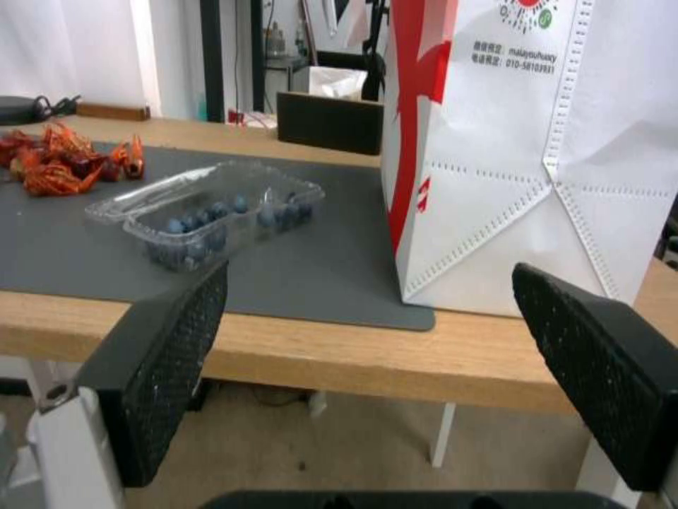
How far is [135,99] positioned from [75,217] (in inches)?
20.17

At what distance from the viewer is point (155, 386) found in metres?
0.08

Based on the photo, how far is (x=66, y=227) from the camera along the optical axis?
370mm

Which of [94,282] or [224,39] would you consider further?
[224,39]

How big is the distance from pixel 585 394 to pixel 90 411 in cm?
11.3

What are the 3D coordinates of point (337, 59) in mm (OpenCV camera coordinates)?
(-22, -1116, 2592)

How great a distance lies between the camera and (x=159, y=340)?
79 millimetres

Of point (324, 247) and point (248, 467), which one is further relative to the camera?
point (248, 467)

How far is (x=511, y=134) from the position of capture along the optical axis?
239mm

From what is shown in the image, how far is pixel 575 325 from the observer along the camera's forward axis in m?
0.09

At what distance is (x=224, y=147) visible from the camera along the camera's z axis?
671 millimetres

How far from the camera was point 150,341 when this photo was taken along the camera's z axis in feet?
0.26

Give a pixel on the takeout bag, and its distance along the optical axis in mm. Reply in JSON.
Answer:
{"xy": [537, 149], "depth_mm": 240}

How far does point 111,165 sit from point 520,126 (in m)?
0.51

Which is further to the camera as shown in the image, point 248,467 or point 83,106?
point 248,467

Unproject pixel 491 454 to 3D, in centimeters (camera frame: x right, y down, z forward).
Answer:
(51.3, 50.7, 115.4)

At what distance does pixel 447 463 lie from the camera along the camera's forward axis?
1.11 m

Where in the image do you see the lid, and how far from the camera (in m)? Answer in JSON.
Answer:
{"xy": [142, 194], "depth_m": 0.381}

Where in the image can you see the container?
[226,219]

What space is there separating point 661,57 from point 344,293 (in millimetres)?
251
